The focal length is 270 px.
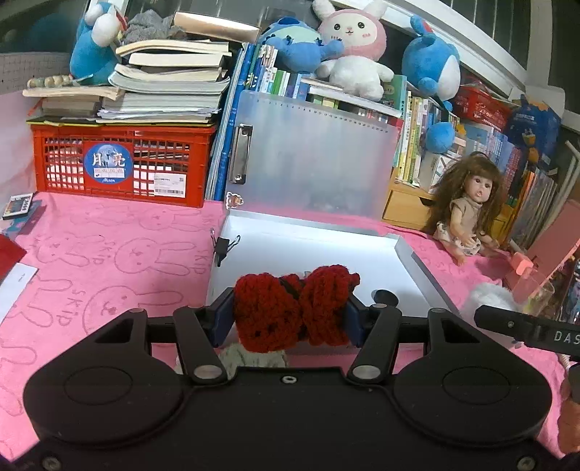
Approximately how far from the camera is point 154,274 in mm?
284

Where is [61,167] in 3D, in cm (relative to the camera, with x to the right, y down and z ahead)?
(-43.6, -11.7, 37.2)

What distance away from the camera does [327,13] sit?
0.488m

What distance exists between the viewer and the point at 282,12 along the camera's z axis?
1.752 feet

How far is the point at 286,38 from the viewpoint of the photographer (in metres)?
0.428

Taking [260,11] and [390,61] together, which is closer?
[260,11]

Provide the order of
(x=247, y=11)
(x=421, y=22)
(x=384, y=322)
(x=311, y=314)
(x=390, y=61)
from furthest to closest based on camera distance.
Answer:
(x=390, y=61), (x=247, y=11), (x=421, y=22), (x=311, y=314), (x=384, y=322)

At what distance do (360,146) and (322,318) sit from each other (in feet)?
1.409

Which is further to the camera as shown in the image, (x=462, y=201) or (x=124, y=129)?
(x=462, y=201)

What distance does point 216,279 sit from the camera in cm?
28.8

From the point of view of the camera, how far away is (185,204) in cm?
45.3

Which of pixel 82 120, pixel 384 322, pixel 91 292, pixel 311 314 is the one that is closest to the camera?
pixel 384 322

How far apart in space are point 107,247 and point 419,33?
76.1cm

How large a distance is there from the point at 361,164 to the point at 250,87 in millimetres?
251

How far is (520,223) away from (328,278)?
87.7 cm

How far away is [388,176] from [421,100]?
220 mm

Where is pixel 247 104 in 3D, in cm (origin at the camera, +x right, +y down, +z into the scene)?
(-6.8, -20.3, 40.7)

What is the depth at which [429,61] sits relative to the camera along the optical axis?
1.537ft

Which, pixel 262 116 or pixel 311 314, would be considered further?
pixel 262 116

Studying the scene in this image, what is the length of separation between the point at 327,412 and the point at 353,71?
22.96 inches

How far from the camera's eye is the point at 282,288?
0.441 feet

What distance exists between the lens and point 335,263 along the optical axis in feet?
1.258

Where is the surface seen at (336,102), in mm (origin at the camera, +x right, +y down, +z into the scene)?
(92, -243, 476)
